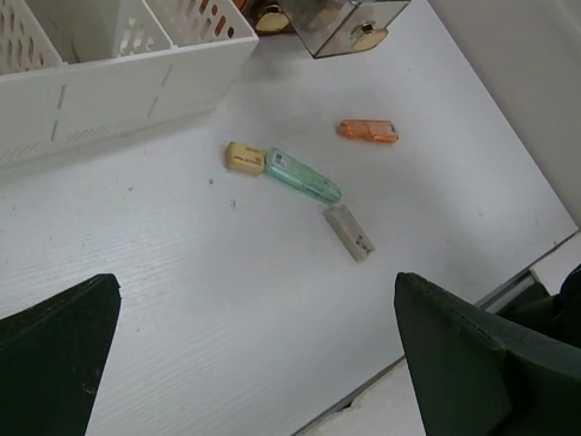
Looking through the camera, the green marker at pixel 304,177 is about 0.44 meters away.
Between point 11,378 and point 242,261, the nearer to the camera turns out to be point 11,378.
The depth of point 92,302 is 0.13 meters.
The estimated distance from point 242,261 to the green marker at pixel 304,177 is 0.11 meters.
